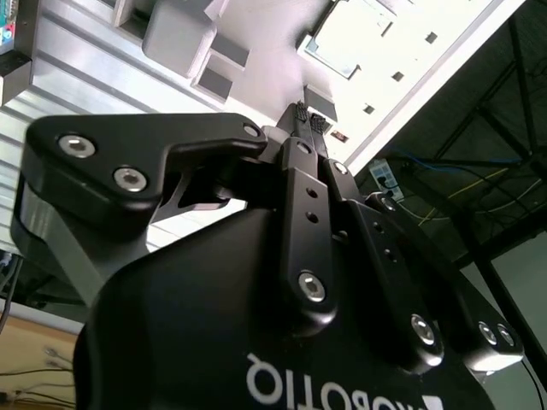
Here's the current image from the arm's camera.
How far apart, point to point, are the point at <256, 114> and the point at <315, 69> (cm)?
I'd say 7.2 cm.
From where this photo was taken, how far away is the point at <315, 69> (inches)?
12.2 in, roughly.
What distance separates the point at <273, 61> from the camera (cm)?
About 30.4 cm.
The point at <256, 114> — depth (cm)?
Approximately 34.2 cm.
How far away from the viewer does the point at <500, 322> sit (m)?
Around 0.101 m.
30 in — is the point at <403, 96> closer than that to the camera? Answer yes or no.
Yes
